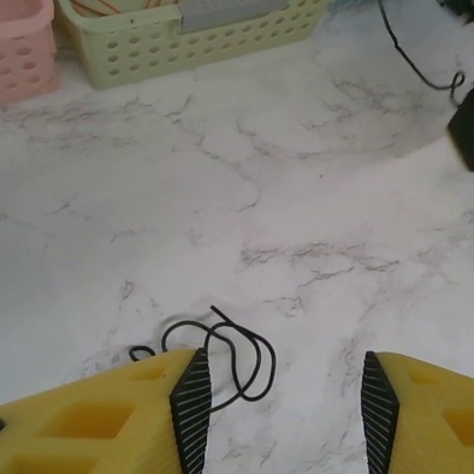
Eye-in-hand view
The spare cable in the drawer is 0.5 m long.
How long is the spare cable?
0.5 m

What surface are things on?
A white marble-patterned surface

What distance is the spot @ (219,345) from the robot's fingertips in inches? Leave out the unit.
9.0

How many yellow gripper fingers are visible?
There are two yellow gripper fingers.

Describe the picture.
Two yellow gripper fingers with black ridged tips reach over a marbled white surface with a tangled black cord, a dark object at the right, and pink and pale green plastic baskets at the back.

